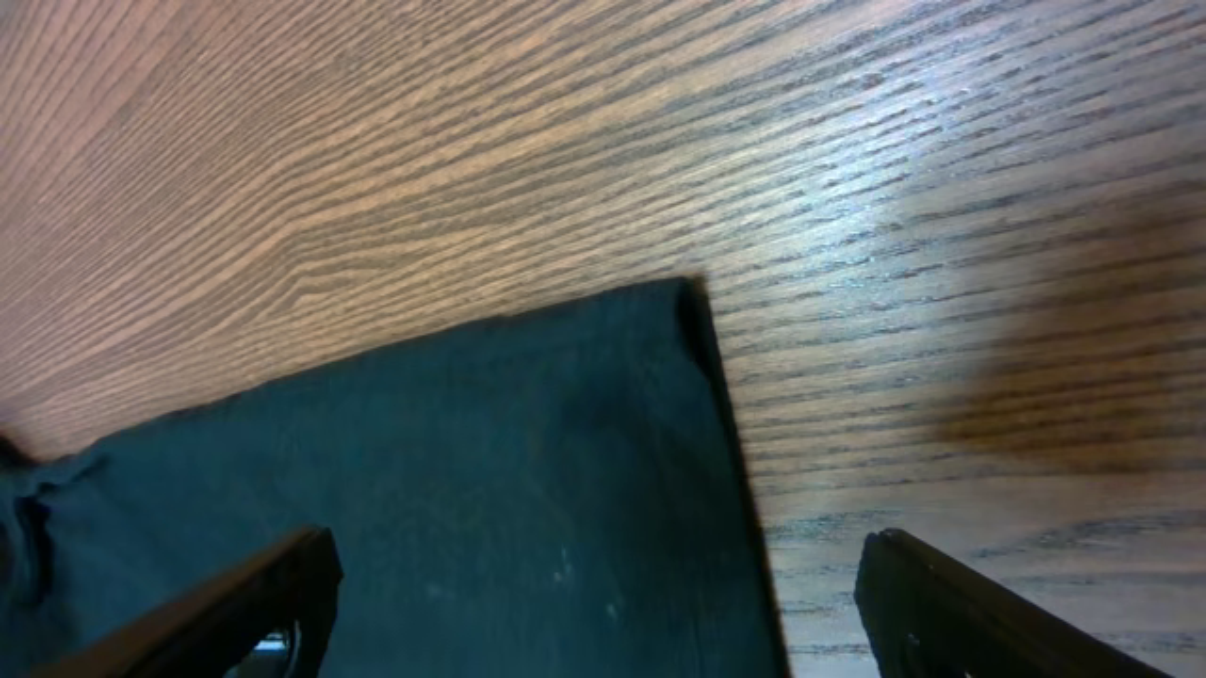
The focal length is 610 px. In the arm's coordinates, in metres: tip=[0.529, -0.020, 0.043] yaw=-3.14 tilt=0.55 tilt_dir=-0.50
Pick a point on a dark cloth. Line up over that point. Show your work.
Dark cloth: at (504, 452)
Where the gripper would land: (699, 460)
Gap right in the image ≈ -0.054 m
Gap up in the image ≈ -0.008 m
Image right, in the arm's axes = (cos(yaw), sin(yaw)) = (cos(-3.14), sin(-3.14)) = (-1.000, -0.002)
Image up, in the arm's axes = (-sin(yaw), cos(yaw)) = (0.002, -1.000)
Move = gap right × image right + gap up × image up = -0.054 × (-1.000, -0.002) + (-0.008) × (0.002, -1.000) = (0.054, 0.008) m
Target = tip + move = (0.529, -0.020) + (0.054, 0.008) = (0.583, -0.012) m
Distance to move = √(0.054² + 0.008²) = 0.055 m
Lined up before the move (within 0.02 m)? 0.055 ≥ 0.02, so no
